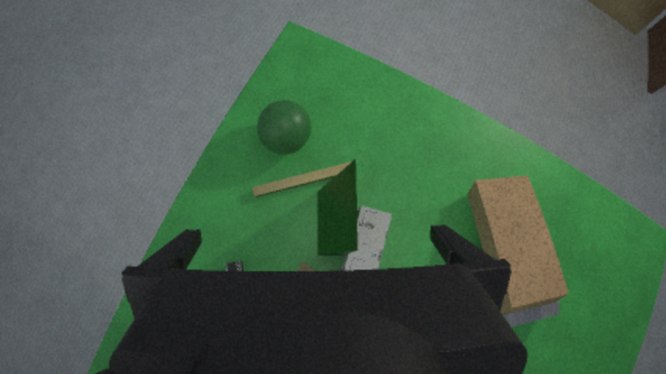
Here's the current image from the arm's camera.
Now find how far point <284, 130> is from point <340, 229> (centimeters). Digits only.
14
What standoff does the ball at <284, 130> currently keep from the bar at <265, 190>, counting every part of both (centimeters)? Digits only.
3
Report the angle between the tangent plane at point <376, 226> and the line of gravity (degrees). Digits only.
90
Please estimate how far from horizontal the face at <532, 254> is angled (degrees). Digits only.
20
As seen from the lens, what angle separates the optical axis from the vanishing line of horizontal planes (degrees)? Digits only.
78
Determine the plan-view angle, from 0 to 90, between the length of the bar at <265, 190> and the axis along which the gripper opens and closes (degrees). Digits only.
14
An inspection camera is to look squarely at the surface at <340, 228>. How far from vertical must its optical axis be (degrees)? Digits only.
78
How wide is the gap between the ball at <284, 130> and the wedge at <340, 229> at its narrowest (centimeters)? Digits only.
5
